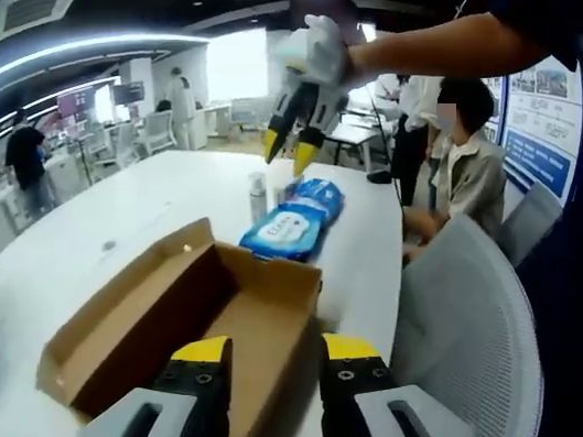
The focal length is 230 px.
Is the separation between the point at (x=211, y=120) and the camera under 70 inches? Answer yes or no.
No

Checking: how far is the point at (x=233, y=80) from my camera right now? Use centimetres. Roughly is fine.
444 centimetres

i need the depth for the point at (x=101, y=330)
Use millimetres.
221 millimetres

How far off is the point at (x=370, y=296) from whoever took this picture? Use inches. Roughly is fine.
14 inches

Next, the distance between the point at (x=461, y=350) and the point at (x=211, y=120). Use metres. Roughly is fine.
4.99 metres

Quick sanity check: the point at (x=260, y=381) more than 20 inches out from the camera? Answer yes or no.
No

